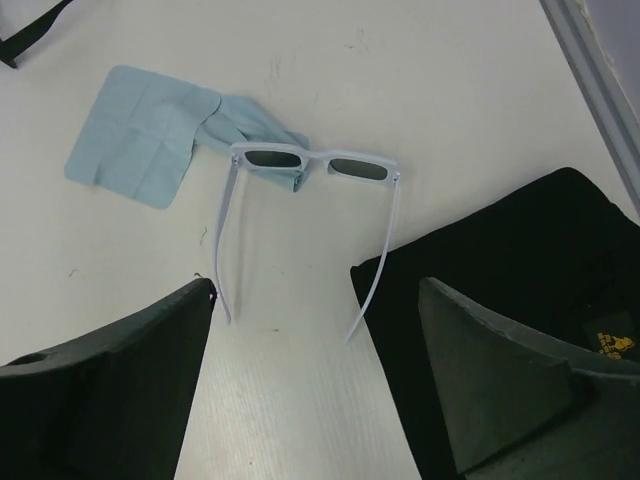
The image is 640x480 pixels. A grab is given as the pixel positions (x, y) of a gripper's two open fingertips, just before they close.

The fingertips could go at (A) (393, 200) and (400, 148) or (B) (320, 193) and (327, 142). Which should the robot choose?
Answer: B

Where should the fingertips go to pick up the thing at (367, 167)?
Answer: [[313, 183], [318, 150]]

